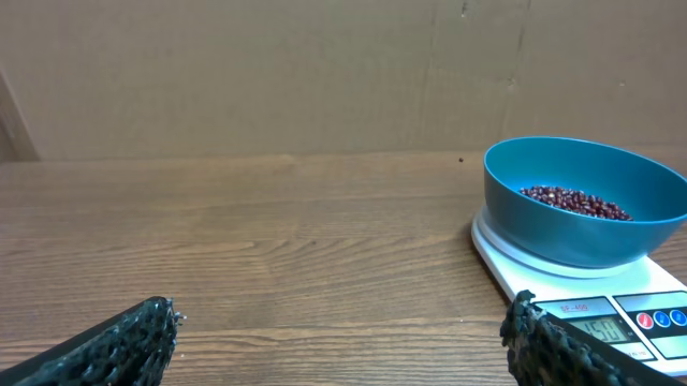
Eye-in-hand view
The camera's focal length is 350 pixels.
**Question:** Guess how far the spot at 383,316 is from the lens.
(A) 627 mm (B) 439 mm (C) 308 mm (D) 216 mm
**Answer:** (C)

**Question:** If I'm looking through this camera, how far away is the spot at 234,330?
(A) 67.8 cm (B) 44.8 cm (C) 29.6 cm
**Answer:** (C)

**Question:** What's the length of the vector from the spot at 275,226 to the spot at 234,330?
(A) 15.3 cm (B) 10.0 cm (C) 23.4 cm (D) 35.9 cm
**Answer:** (A)

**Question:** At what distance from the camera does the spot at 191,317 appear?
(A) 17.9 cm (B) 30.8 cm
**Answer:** (B)

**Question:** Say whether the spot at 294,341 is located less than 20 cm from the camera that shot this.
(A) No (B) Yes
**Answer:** (A)

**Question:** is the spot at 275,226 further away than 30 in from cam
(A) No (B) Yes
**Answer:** (A)

